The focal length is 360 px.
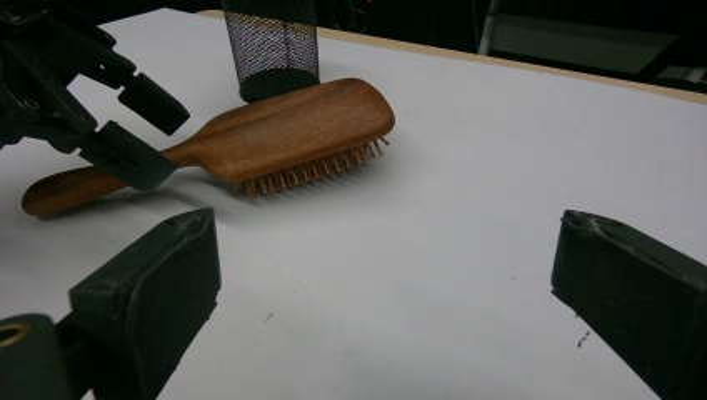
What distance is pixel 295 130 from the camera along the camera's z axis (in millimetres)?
229

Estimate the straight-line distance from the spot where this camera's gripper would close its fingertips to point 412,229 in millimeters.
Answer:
115

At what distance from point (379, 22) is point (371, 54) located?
173.6 cm

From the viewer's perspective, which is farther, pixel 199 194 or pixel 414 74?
pixel 414 74

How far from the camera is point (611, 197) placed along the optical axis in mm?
244

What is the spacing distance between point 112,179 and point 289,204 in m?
0.109

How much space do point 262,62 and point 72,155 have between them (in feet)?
0.552

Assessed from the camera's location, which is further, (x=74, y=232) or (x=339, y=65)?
(x=339, y=65)

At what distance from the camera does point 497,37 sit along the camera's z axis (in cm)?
156.8

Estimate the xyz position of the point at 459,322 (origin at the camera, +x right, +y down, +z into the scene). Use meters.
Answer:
(0.052, 0.060, 0.176)

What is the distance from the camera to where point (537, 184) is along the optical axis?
25.6 cm

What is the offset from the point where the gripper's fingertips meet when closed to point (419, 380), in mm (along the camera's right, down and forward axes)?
(20, 72, 44)

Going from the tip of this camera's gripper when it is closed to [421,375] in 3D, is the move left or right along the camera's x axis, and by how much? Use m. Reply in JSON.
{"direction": "right", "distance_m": 0.021}

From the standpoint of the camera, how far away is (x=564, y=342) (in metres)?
0.168

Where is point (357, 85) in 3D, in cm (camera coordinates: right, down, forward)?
(0.3, -8.1, 25.7)

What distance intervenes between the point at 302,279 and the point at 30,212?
0.173 meters

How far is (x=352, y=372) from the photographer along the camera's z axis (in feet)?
0.520

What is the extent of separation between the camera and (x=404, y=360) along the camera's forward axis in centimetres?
16.3

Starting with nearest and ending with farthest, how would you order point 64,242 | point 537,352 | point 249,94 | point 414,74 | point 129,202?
point 537,352 < point 64,242 < point 129,202 < point 249,94 < point 414,74

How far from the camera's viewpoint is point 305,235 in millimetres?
220

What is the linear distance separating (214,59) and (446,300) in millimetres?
401

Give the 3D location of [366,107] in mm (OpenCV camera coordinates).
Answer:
(9, -61, 241)

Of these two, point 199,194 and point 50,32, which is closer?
point 50,32

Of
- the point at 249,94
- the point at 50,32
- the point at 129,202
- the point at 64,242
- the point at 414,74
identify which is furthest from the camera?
the point at 414,74

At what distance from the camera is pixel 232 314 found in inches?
7.11

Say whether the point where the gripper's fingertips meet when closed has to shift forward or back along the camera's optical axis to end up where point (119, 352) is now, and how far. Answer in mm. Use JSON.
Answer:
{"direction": "back", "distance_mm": 56}

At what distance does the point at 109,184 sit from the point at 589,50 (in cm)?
172.5
